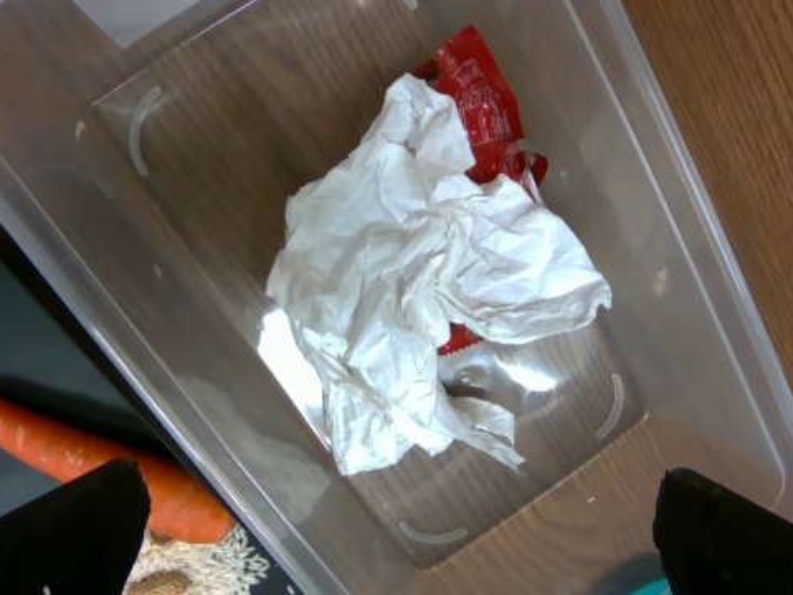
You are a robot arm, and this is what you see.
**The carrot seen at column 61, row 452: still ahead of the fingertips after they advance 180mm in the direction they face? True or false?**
false

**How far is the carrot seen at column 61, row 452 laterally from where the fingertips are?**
left by 14.7cm

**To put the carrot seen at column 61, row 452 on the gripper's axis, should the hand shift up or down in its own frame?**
down

